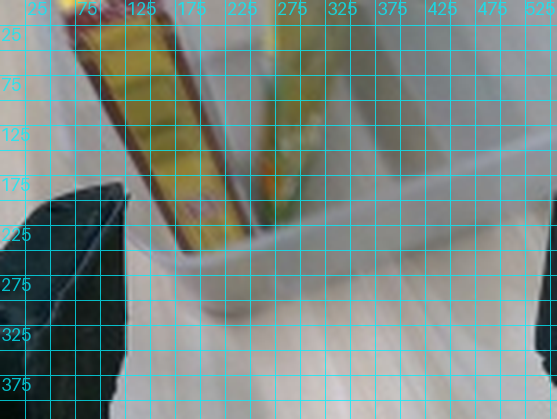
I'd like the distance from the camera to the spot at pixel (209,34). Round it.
34 cm
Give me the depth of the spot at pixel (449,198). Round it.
24 cm
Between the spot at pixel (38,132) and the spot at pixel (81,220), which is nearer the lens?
the spot at pixel (81,220)
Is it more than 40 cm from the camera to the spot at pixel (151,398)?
no
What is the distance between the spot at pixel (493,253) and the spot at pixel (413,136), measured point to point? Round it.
6 cm
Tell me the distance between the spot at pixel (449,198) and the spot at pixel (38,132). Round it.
19 cm
